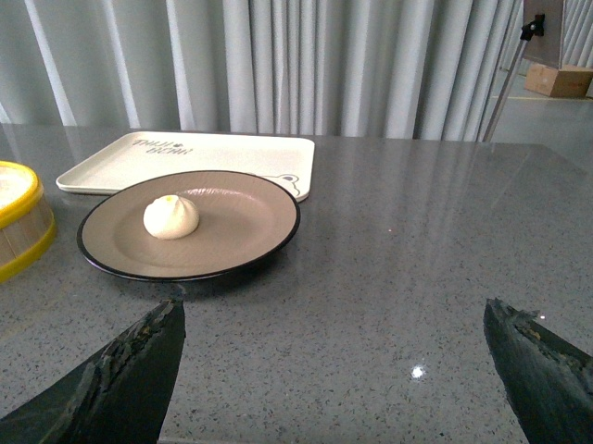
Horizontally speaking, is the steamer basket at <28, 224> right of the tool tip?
nope
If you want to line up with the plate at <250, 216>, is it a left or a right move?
left
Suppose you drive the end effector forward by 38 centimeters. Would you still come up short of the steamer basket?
nope
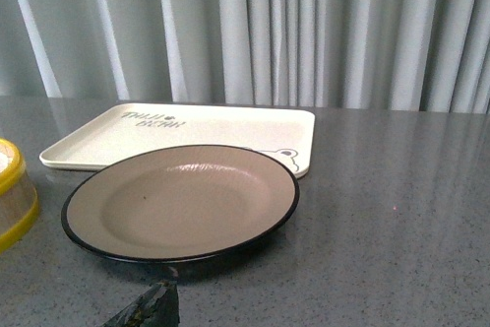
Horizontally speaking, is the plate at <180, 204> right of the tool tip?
nope
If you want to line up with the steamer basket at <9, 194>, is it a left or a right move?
left
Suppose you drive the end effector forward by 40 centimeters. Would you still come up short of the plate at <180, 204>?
nope
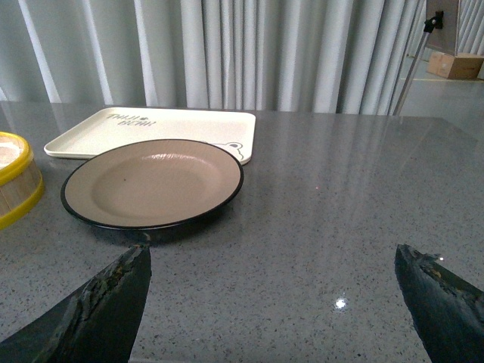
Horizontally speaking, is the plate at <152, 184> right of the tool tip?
nope
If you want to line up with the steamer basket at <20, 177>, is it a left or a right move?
left
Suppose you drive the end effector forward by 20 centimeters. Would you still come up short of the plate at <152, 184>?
yep
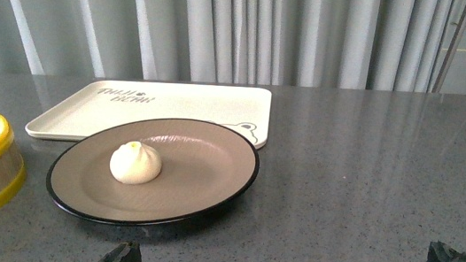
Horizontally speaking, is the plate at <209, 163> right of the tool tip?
nope
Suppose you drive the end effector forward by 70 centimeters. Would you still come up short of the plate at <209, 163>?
nope
